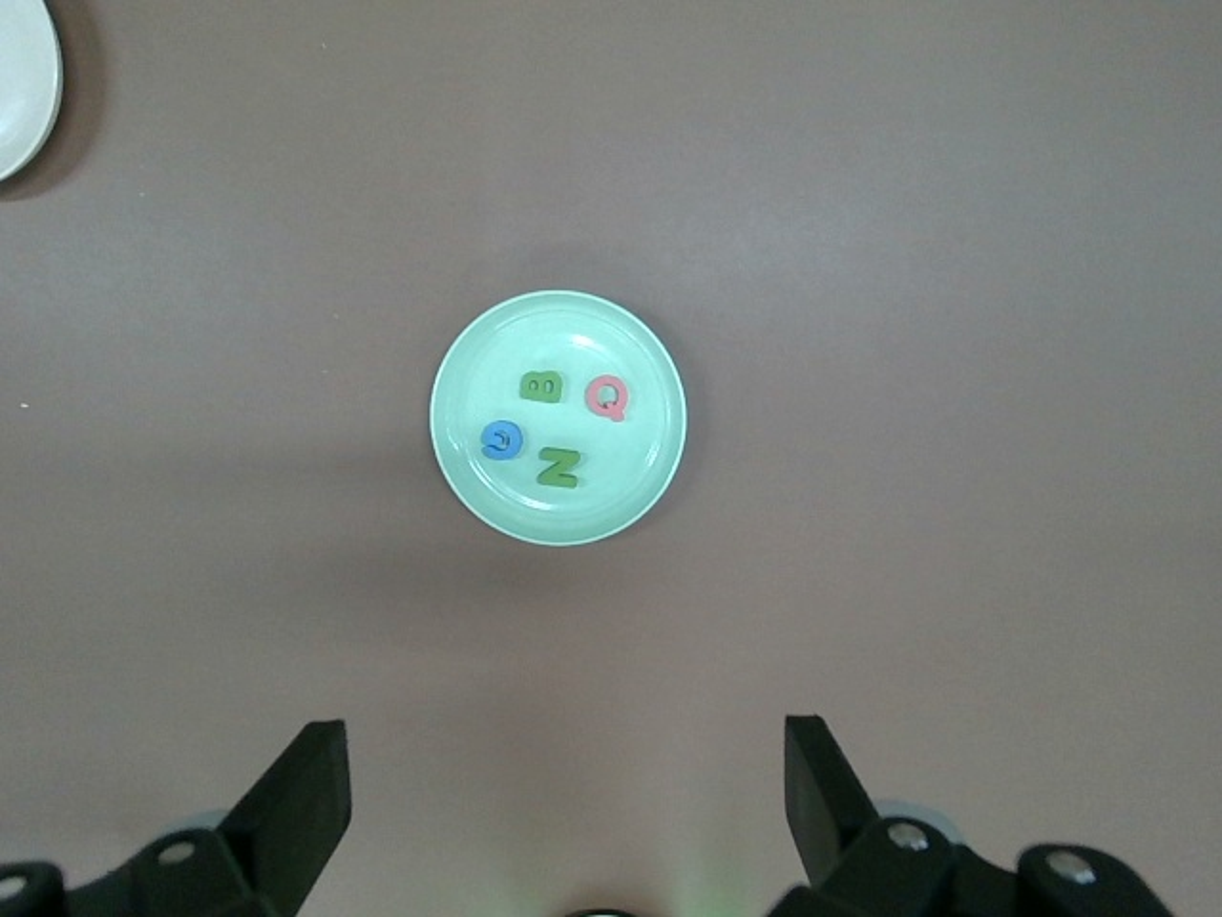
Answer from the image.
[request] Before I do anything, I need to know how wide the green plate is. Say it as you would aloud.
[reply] eight inches
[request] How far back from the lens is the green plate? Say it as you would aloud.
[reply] twenty-three inches
